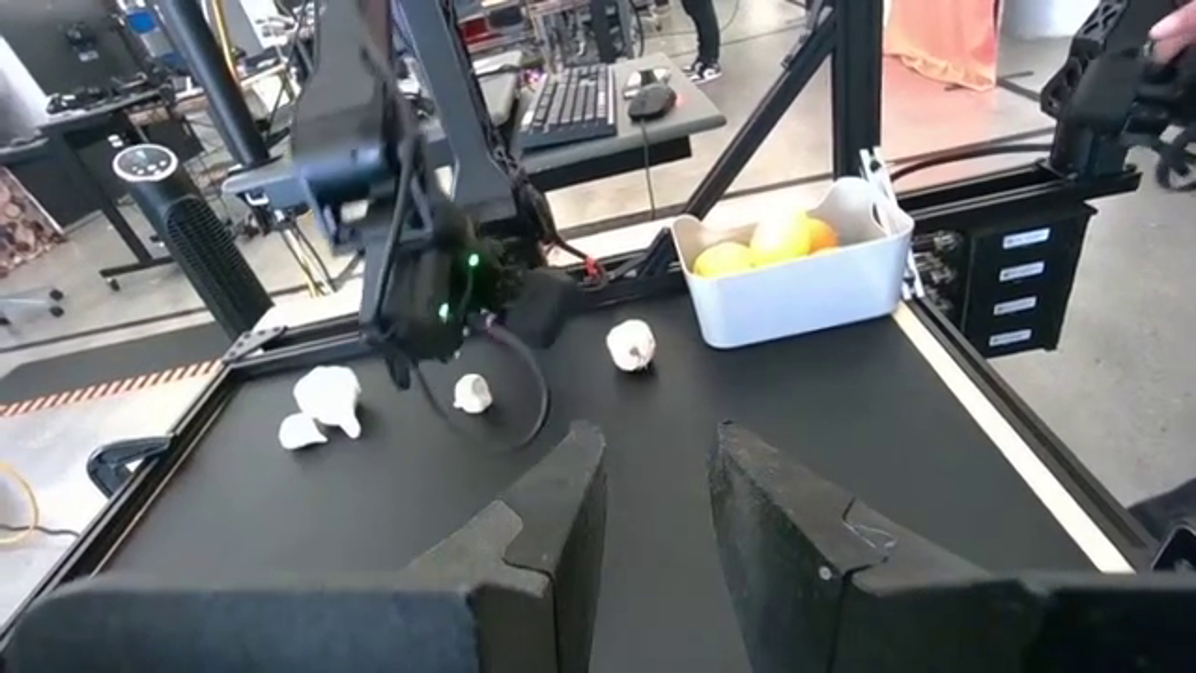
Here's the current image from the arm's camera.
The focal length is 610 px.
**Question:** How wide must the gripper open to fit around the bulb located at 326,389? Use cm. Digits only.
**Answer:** 5.5

